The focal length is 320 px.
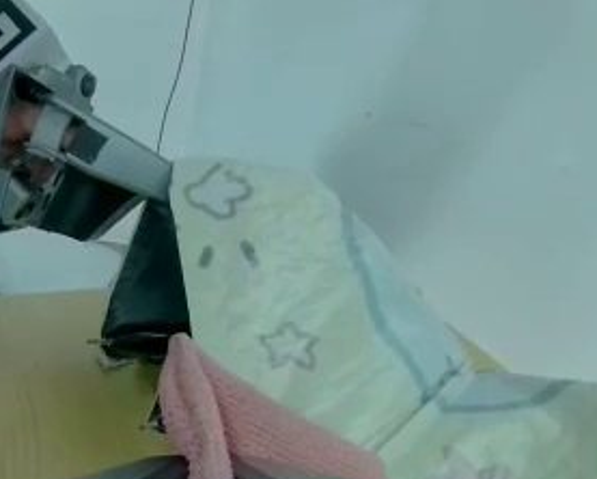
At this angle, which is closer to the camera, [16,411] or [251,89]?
[16,411]

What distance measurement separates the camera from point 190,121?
3.401 feet

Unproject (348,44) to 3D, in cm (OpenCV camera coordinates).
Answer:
(11.0, -38.1, 62.6)

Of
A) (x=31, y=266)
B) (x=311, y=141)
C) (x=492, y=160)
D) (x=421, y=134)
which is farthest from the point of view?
(x=31, y=266)

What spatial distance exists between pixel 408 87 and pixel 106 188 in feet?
1.69

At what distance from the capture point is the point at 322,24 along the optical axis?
670mm

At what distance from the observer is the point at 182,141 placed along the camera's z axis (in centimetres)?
104.2

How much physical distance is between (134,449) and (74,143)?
19.6 cm

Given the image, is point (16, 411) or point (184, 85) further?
point (184, 85)

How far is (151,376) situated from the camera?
22.3cm

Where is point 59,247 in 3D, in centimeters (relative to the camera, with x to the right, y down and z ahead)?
(-80.0, 0.0, 91.0)

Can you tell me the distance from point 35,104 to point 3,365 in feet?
0.65

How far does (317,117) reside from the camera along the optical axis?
695 millimetres

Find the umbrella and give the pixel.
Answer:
(440, 391)

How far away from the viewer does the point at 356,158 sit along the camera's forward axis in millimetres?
627

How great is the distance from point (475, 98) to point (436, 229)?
0.650 ft

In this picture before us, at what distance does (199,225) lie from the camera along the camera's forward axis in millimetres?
172

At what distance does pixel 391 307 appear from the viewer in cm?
19.0
